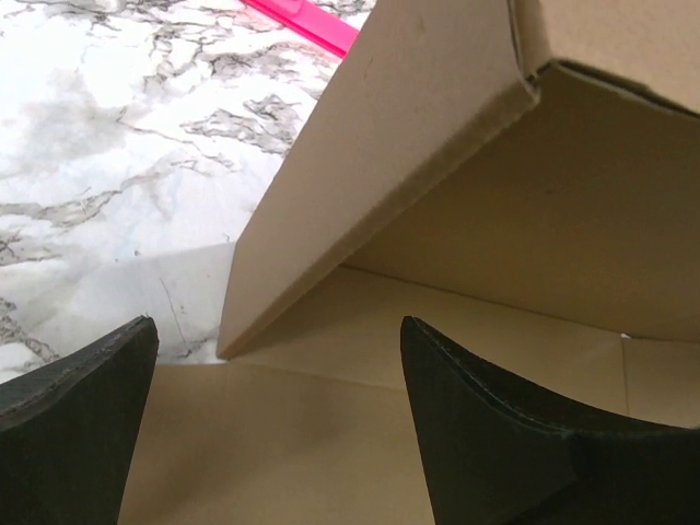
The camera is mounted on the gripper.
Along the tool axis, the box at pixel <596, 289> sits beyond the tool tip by 4.2 centimeters.
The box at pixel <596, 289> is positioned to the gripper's right.
